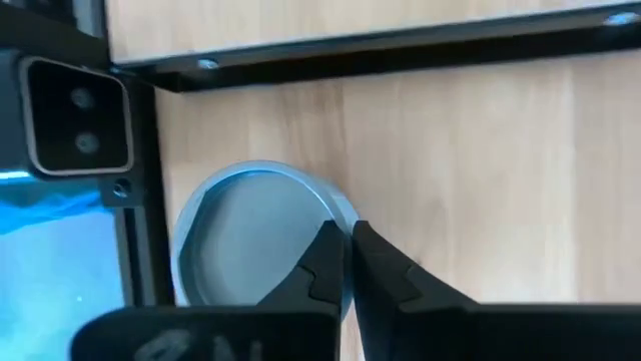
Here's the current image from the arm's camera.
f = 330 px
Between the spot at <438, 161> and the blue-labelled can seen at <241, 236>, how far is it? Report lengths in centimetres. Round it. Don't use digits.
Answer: Nine centimetres
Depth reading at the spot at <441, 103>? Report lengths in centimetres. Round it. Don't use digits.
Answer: Fourteen centimetres
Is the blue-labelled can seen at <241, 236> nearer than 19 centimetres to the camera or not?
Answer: Yep
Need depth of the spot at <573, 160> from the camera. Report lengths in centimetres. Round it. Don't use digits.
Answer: Thirteen centimetres
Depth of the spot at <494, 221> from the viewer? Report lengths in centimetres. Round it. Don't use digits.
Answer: Fourteen centimetres
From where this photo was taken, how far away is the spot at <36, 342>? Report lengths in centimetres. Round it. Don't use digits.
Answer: Twenty centimetres
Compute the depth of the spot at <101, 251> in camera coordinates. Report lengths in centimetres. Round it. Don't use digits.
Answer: Eighteen centimetres
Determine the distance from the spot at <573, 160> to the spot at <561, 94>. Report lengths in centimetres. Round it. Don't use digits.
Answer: Three centimetres
